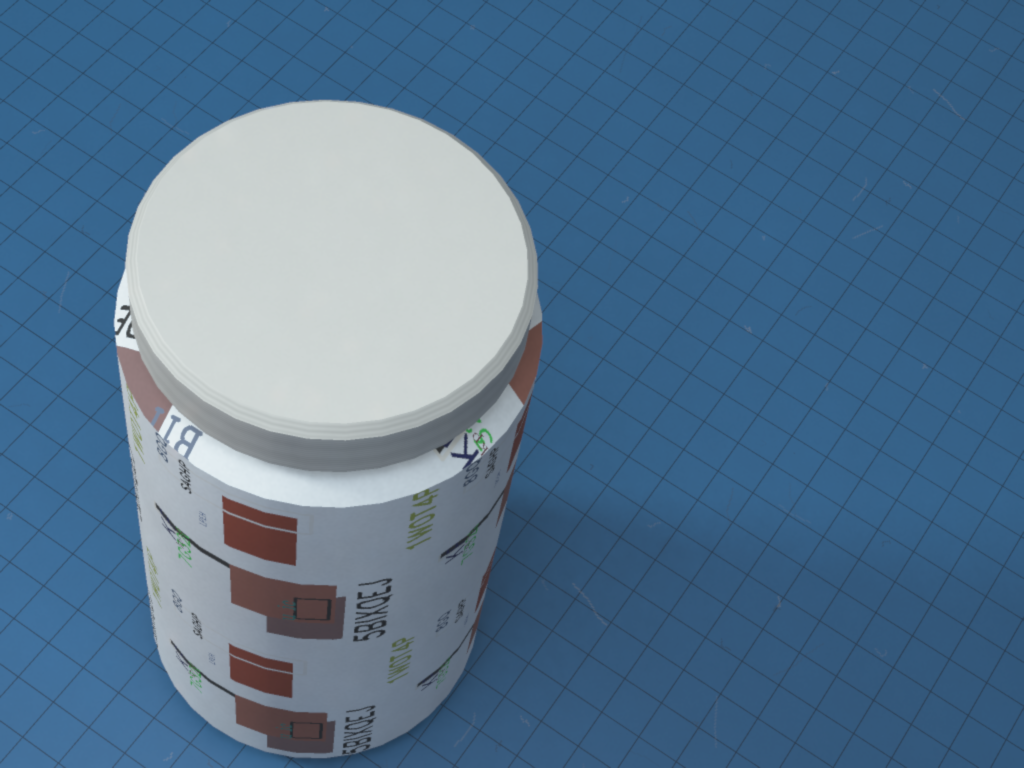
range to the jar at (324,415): 30.6 centimeters
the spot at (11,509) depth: 45.6 centimeters
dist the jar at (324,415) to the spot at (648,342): 20.6 centimeters
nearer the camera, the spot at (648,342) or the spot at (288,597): the spot at (288,597)
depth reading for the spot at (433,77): 53.9 centimeters
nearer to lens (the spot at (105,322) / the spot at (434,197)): the spot at (434,197)
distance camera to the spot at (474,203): 33.1 centimeters
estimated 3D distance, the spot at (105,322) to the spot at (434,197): 18.0 centimeters
